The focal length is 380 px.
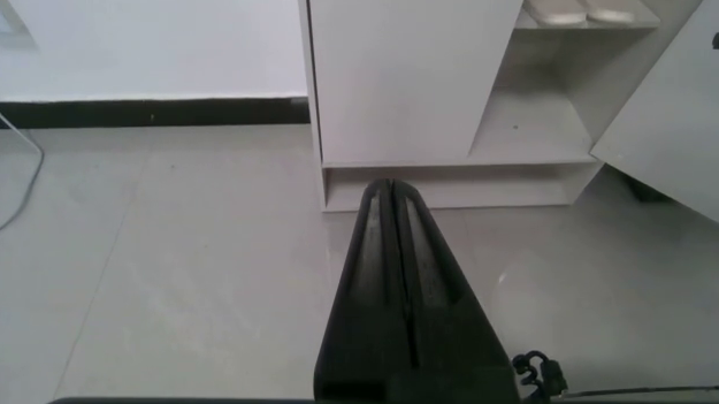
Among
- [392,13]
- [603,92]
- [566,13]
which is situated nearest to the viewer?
[392,13]

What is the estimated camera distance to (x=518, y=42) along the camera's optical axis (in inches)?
31.28

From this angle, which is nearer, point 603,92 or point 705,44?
point 705,44

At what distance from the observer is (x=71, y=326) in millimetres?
631

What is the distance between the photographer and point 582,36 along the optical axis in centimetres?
72.1

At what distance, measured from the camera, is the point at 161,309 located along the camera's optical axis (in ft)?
2.143

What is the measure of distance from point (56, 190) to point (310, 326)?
2.052 feet

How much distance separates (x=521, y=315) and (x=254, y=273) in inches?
19.45

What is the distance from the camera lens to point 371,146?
0.633 metres

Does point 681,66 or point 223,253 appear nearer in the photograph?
point 681,66

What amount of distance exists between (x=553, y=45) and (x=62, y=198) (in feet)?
3.568

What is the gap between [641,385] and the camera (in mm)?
611

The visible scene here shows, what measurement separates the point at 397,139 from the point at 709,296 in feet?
2.201

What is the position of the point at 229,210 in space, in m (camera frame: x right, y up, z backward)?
(-0.271, -0.017, -0.778)

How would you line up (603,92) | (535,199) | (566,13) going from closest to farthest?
(566,13), (603,92), (535,199)

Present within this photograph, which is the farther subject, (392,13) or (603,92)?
(603,92)

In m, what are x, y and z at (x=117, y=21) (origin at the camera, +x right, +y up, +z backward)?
(-0.469, 0.351, -0.727)

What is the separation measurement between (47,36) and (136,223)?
0.409 m

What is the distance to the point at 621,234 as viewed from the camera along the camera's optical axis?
0.782 metres

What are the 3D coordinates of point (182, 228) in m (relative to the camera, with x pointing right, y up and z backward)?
(-0.356, -0.054, -0.750)

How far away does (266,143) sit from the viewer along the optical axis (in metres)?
0.890

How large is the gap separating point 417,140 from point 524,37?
38.0 centimetres

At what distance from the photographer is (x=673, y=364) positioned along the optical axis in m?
0.633
